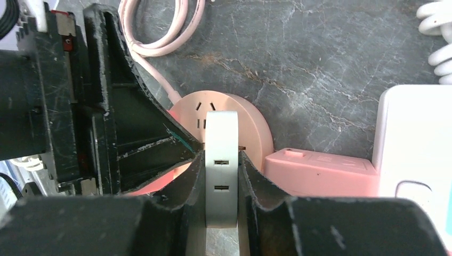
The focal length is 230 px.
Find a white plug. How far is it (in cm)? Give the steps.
Pixel: (222, 128)
Opposite edges: (221, 111), (221, 227)
Size in pixels = 227 - 111 = 116 px
Real size ~ 5.9 cm
Depth = focal length * real size / size in pixels = 230 * 5.9 / 116 = 11.7 cm
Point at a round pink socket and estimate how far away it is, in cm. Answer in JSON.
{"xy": [250, 120], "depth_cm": 16.9}
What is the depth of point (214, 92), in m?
0.183
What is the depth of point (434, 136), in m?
0.120
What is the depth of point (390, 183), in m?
0.129
